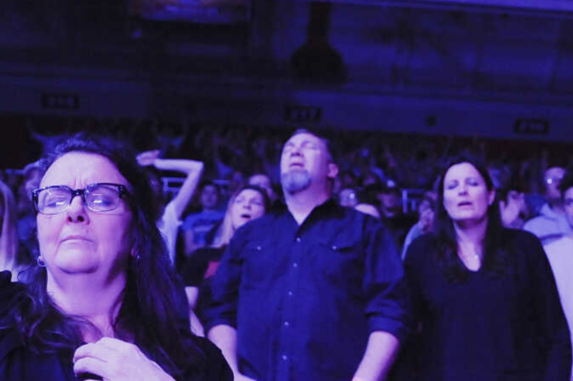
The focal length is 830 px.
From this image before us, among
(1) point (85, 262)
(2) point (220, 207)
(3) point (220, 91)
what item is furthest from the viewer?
(3) point (220, 91)

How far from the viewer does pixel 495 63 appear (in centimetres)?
1148

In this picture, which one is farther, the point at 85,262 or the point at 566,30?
the point at 566,30

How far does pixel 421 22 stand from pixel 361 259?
910 centimetres

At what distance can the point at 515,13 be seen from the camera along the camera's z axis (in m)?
8.37

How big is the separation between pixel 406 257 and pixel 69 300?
5.51 ft

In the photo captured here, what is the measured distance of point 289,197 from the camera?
2694mm

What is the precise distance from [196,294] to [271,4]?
810 cm

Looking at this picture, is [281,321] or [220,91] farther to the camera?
[220,91]

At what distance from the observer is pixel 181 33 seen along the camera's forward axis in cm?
816

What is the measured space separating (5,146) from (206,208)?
567cm

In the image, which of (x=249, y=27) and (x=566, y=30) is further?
(x=566, y=30)

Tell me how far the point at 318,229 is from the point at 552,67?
9.83 meters

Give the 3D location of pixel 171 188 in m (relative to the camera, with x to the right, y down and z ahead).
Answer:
(-1.13, -0.03, 8.03)

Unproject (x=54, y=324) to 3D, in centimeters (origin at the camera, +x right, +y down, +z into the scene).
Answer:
(-33, 19, 117)

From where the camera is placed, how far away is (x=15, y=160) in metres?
10.8

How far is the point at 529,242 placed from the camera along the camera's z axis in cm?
265

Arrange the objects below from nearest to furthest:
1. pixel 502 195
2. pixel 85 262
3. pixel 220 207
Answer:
pixel 85 262, pixel 502 195, pixel 220 207

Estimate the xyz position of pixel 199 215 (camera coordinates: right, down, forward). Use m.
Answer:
(-0.55, 0.15, 5.16)

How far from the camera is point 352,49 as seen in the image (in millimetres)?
11215

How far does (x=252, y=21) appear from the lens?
10.2 m

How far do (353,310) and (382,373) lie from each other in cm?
23

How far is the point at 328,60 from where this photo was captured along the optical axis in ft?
34.9
